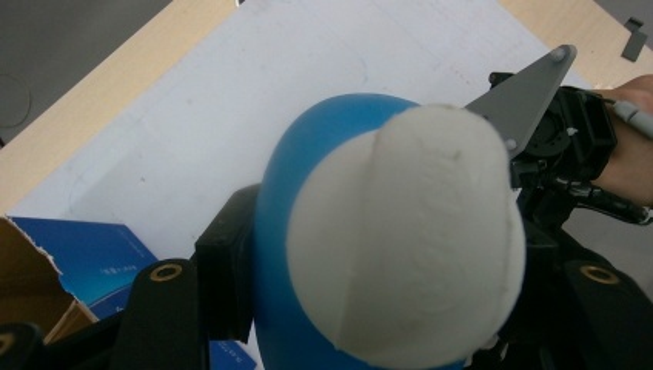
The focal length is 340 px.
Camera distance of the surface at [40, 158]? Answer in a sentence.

The depth of the surface at [40, 158] is 452 mm.

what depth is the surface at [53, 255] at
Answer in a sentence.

The distance from the camera to the surface at [53, 255] is 276 mm.

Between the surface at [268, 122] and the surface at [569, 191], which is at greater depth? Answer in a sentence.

Of the pair the surface at [268, 122] and the surface at [569, 191], the one farther out is the surface at [268, 122].

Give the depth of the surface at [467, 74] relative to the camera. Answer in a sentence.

Relative to the camera, the surface at [467, 74] sits at a depth of 447 mm.

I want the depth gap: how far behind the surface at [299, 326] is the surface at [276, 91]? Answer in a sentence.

Behind the surface at [299, 326], at a greater camera distance, sits the surface at [276, 91], by 379 mm.

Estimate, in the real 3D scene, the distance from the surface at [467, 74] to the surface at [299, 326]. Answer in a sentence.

The real-world distance between the surface at [467, 74] and the surface at [299, 326] is approximately 459 mm.

